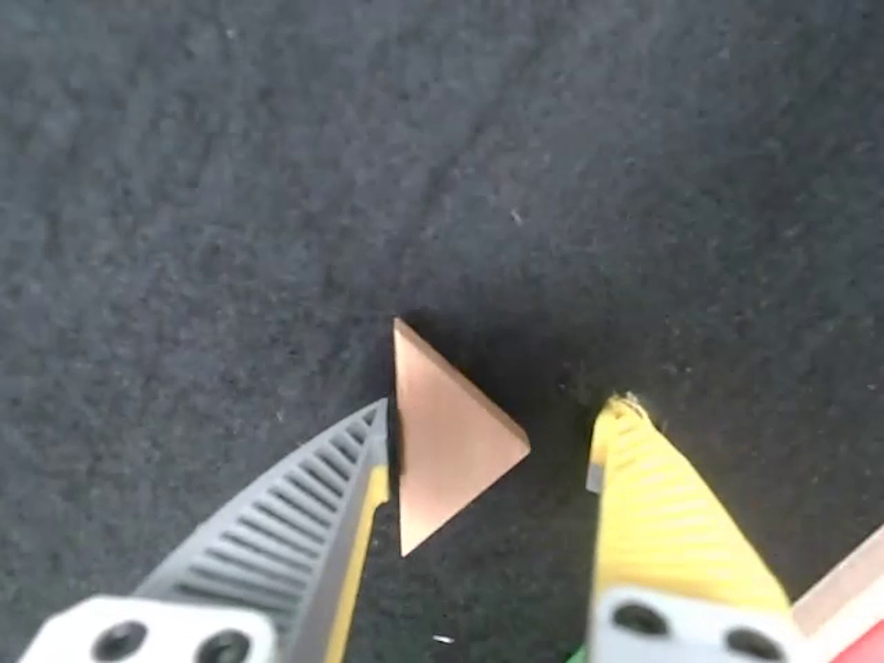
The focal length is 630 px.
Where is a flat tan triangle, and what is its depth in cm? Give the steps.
Pixel: (442, 435)
Edges: (399, 437), (524, 432)
Span in pixels = √((524 - 399)² + (437 - 432)²) = 125 px
Actual span ≈ 2.3 cm
Depth = focal length × actual span / span in pixels = 630 × 2.3 / 125 = 11.6 cm
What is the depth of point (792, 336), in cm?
11.7
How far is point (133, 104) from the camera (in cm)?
9.9
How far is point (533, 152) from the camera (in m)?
0.103
